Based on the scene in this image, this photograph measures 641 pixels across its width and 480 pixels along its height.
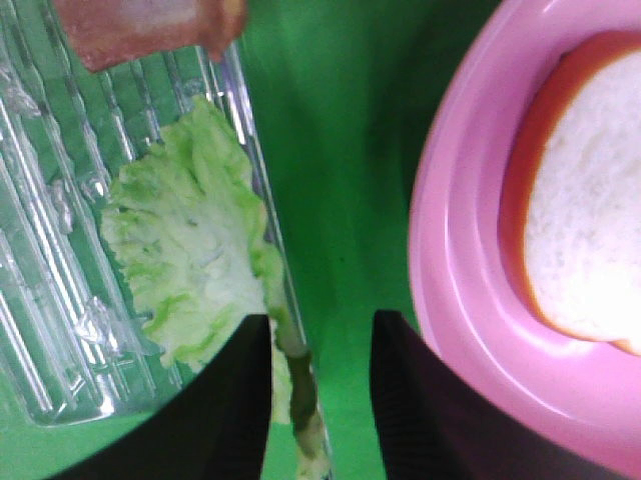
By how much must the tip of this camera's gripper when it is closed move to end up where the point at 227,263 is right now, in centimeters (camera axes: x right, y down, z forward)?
(-3.1, -1.6, 4.8)

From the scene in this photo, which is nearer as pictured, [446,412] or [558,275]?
[446,412]

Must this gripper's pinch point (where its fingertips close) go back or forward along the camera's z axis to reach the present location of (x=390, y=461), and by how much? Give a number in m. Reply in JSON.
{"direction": "back", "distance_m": 0.023}

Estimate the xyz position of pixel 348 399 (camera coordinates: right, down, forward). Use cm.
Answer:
(1.2, 7.2, 19.7)

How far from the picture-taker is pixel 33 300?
18.4 cm

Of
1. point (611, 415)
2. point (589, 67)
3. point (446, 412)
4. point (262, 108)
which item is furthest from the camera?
point (611, 415)

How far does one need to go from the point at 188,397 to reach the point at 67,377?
14.2 centimetres

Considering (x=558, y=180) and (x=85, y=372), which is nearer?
(x=558, y=180)

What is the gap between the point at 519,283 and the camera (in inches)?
6.29

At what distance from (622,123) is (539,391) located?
9.6 centimetres

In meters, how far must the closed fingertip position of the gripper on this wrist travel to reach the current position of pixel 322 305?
0.06

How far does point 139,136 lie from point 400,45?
3.48 inches

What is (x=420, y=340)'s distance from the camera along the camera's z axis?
0.10 meters

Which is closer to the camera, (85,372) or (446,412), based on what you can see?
(446,412)

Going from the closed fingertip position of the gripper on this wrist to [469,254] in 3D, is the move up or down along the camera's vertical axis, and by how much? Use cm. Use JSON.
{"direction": "up", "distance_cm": 2.0}

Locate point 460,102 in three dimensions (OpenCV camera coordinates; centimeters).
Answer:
(3.7, -3.0, 13.0)

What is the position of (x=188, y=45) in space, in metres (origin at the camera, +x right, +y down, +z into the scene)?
(-0.040, -0.053, 0.152)

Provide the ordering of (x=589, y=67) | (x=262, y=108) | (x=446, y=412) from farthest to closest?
(x=262, y=108), (x=589, y=67), (x=446, y=412)

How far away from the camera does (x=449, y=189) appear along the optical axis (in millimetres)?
149

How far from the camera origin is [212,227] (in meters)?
0.17

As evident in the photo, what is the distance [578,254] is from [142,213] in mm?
141

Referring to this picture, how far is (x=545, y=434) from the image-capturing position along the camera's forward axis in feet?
0.58

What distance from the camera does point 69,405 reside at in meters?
0.20

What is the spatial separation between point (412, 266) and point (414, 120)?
1.90 inches

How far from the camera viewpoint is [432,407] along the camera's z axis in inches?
3.03

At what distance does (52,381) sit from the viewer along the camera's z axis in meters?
0.20
